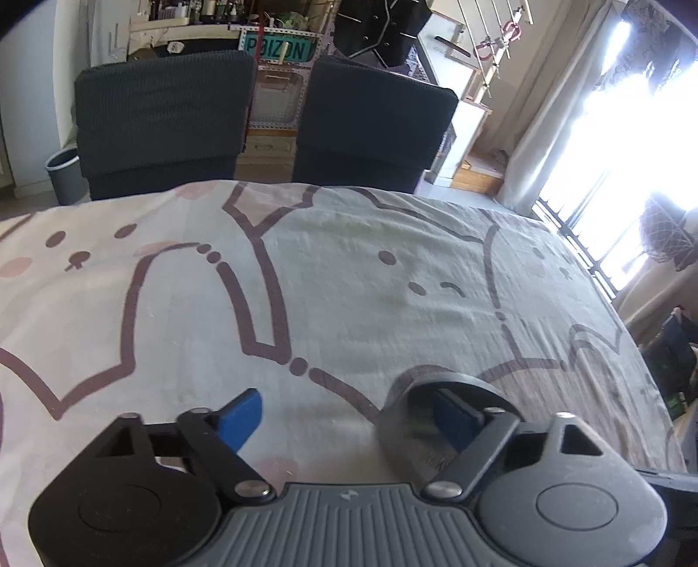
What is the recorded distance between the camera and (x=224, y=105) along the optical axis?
1.744 ft

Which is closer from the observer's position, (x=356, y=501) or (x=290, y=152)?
(x=356, y=501)

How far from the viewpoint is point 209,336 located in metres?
0.216

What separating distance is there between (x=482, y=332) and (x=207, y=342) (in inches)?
9.37

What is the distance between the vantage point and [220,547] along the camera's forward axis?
0.042 metres

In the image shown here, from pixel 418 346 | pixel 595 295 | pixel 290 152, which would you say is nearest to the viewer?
pixel 418 346

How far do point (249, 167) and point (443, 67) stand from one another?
1.288 meters

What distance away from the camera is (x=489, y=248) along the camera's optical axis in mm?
384

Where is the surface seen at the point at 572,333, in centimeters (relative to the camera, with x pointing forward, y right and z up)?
(33.7, 27.9, -1.7)

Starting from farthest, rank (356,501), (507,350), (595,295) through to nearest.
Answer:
1. (595,295)
2. (507,350)
3. (356,501)

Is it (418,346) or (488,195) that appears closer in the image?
(418,346)

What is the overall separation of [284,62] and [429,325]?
165.2 cm

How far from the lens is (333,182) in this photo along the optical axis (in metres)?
0.846

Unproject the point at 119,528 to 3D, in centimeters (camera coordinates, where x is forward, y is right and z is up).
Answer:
(4.0, -4.3, -3.9)

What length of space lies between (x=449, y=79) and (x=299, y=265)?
6.421 feet

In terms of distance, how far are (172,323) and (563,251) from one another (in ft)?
1.893

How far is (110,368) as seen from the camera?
0.584 ft

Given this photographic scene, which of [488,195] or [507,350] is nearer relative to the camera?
[507,350]

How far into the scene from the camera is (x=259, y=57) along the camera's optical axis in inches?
45.64

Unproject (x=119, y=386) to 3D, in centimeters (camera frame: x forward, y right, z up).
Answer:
(17.4, -15.1, -4.4)

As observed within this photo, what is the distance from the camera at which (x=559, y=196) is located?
2.195m

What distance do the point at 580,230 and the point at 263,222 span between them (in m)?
2.698

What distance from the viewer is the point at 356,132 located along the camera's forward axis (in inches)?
28.37
